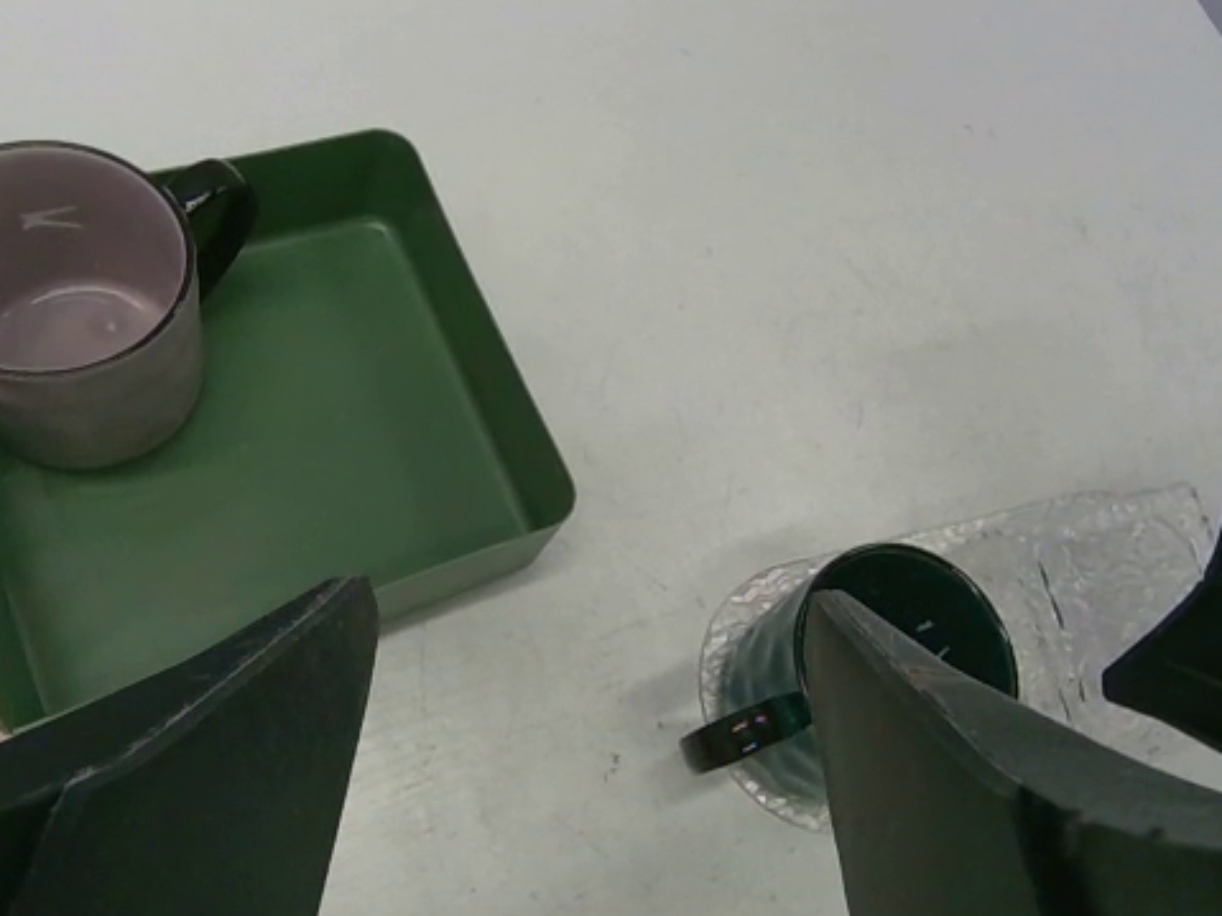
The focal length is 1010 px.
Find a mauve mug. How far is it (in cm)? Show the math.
Location: (49, 276)
Endpoints: (42, 462), (79, 146)
Apparent size = √((79 - 42)² + (462 - 146)²) = 318 px
True size ≈ 11.1 cm
Depth = focal length · true size / apparent size = 1010 · 11.1 / 318 = 35.3 cm
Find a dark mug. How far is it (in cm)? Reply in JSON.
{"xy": [917, 590], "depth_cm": 38.1}
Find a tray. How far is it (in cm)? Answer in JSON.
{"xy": [366, 437], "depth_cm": 41.4}
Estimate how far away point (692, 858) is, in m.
0.392
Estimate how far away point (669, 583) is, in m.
0.433
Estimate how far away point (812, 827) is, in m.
0.410
